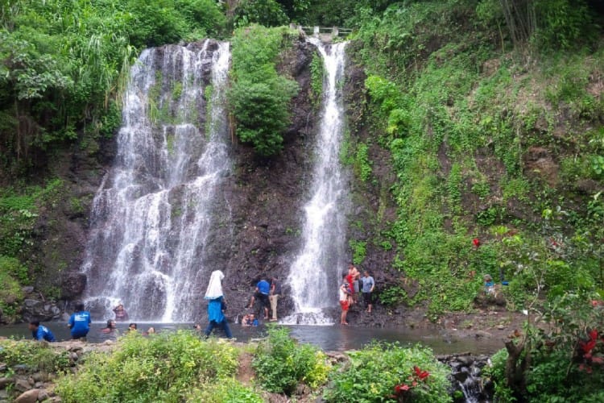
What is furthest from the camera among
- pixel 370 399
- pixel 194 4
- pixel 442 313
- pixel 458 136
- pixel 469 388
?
pixel 194 4

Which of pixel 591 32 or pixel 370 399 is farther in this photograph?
pixel 591 32

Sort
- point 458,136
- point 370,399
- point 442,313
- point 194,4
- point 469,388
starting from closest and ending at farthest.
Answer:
1. point 370,399
2. point 469,388
3. point 442,313
4. point 458,136
5. point 194,4

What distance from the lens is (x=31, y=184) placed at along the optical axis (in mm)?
20625

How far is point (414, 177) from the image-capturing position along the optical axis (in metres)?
19.5

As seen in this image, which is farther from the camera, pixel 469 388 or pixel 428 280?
pixel 428 280

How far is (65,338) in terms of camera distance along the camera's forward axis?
524 inches

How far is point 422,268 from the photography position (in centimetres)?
1744

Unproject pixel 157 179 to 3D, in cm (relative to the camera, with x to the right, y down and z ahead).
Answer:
(-570, -87, 2153)

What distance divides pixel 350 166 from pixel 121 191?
28.9 feet

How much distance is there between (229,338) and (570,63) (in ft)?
50.0

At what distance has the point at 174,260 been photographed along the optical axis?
744 inches

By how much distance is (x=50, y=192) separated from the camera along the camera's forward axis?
802 inches

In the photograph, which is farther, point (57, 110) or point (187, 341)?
point (57, 110)

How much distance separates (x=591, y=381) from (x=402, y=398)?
2.94 metres

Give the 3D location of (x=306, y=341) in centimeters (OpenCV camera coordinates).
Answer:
(10, 321, 1257)

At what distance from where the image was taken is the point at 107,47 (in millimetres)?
23281

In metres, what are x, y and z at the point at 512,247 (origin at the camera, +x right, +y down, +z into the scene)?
(3.66, 0.79, 9.51)

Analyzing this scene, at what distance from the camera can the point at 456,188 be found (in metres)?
18.4

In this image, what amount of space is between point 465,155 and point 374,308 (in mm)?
6241

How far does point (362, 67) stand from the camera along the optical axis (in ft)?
77.7

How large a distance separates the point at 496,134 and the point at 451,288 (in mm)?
5642

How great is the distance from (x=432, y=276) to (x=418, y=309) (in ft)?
3.80
